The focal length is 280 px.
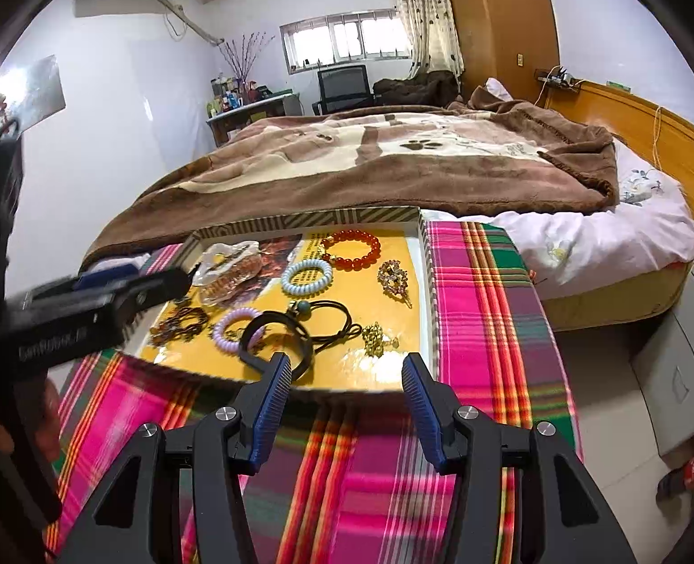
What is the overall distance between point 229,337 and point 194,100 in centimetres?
240.4

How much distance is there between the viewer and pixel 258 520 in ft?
0.406

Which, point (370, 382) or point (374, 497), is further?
point (370, 382)

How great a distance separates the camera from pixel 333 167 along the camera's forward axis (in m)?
0.693

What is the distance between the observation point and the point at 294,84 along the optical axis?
6.653 feet

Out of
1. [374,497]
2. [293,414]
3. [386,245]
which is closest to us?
[374,497]

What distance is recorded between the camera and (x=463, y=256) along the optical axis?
28.9 cm

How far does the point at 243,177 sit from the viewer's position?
716 mm

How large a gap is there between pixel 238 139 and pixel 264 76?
1.371m

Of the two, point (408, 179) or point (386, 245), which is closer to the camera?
point (386, 245)

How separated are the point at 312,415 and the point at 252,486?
0.072 m

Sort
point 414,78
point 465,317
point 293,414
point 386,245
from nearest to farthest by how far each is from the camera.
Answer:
point 293,414, point 465,317, point 386,245, point 414,78

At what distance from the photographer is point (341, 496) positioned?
13.6 centimetres

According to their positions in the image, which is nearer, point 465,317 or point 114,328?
point 114,328

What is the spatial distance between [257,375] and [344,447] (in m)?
0.095

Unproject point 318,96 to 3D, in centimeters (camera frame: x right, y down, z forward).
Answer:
(-25.0, -168.6, 209.0)

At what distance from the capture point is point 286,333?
0.793 ft

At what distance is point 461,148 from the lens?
29.30 inches

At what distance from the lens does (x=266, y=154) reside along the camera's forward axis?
2.528ft

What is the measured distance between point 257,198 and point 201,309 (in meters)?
0.395

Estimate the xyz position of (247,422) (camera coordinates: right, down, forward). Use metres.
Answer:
(-0.030, 0.042, 0.072)

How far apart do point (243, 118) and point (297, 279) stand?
2.417m

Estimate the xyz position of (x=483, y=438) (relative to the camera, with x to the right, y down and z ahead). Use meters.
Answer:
(0.039, 0.044, 0.063)
